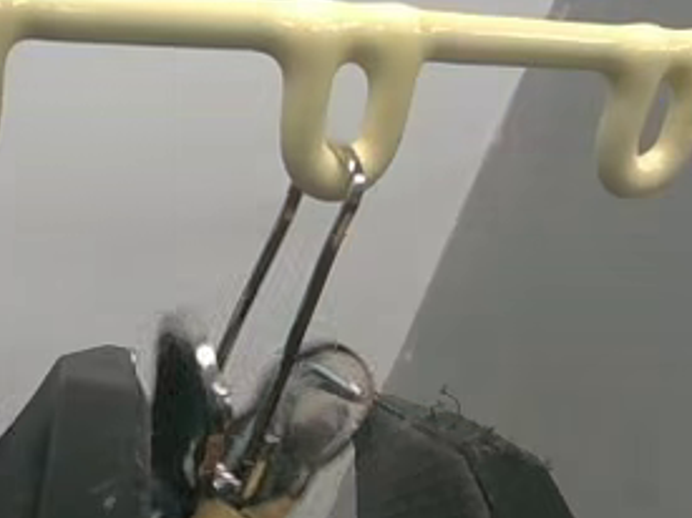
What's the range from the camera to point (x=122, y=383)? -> 8.6 cm from the camera.
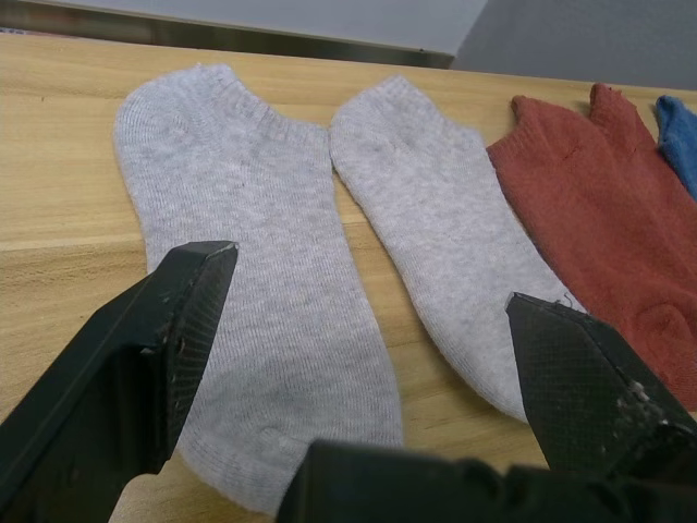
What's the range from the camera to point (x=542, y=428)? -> 8.5 cm from the camera.
